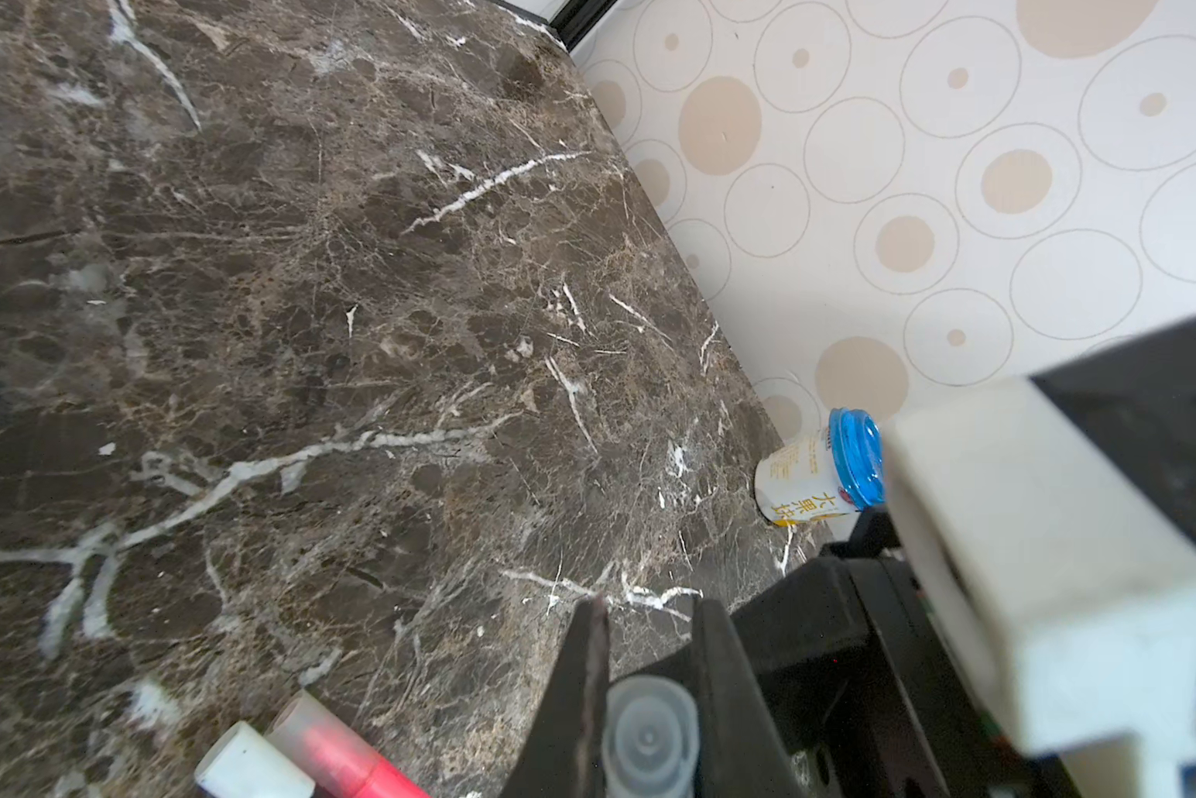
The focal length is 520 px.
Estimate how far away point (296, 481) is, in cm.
21.2
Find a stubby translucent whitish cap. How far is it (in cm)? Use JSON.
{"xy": [649, 741], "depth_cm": 6.4}
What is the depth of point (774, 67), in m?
0.588
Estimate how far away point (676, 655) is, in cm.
7.7
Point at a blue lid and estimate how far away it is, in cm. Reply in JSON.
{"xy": [851, 424], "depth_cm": 46.9}
